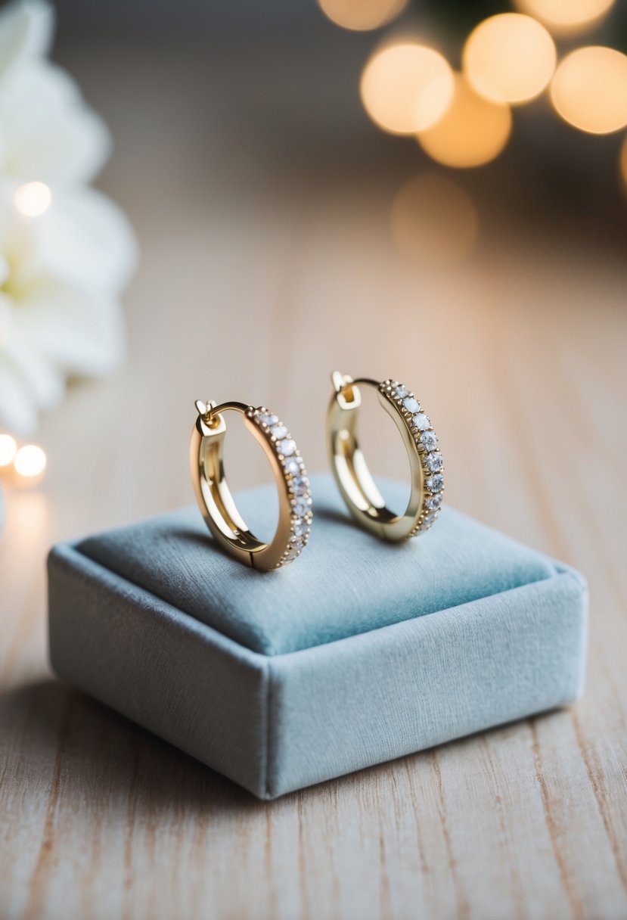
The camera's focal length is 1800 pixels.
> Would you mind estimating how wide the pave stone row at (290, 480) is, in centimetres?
0.3 cm
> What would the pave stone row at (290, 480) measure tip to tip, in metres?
0.018 m
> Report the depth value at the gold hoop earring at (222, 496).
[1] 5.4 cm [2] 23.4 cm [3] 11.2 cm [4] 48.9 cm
[2] 23.4 cm
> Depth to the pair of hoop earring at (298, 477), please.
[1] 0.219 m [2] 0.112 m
[1] 0.219 m
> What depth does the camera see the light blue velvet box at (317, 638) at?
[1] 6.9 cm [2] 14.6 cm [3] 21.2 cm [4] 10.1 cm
[3] 21.2 cm
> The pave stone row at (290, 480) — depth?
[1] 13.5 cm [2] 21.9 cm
[2] 21.9 cm
